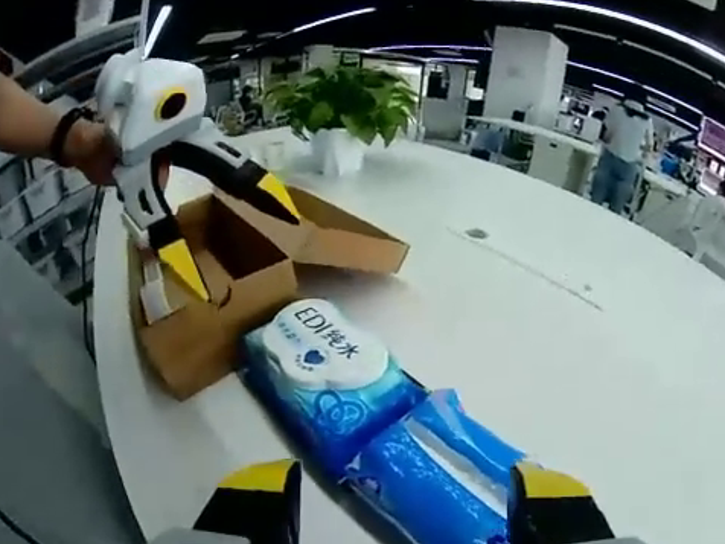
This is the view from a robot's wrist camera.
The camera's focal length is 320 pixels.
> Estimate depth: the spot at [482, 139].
It's about 3675 millimeters away.
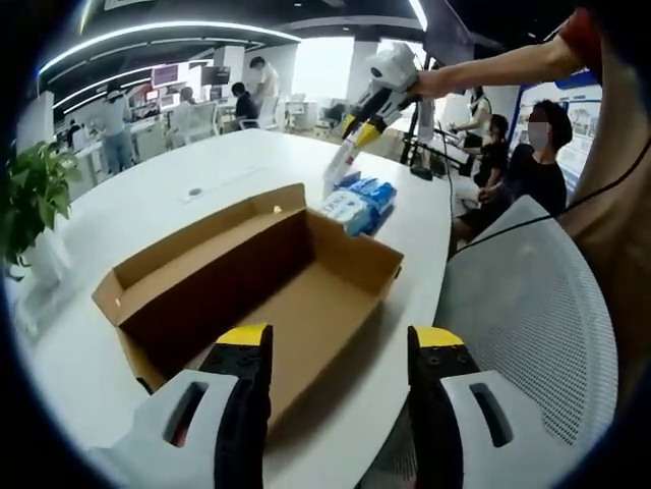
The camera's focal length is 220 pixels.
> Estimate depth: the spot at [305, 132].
It's about 4192 millimeters away.
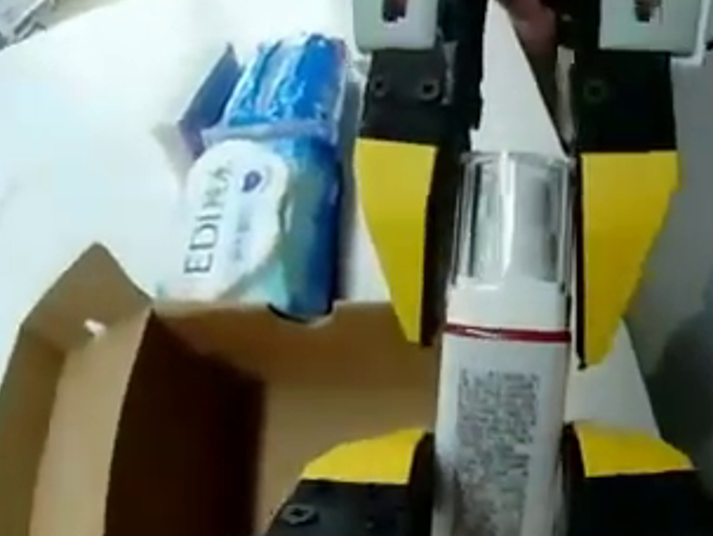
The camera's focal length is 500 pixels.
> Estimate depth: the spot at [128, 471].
It's about 180 millimeters away.
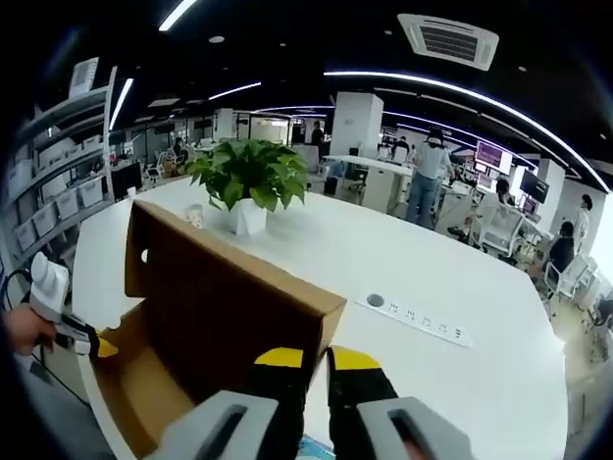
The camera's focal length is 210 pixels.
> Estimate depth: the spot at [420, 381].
It's about 236 millimeters away.
